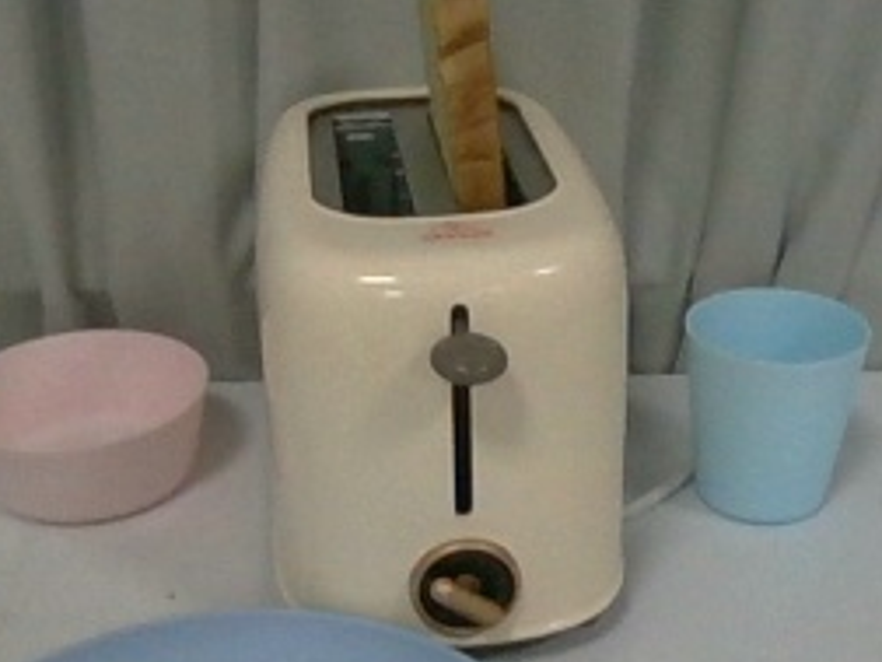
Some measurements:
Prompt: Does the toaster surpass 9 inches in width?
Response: No.

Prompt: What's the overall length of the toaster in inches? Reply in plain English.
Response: I make the toaster about 7.2 inches.

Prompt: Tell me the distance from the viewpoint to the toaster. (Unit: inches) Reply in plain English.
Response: Approximately 17.5 inches.

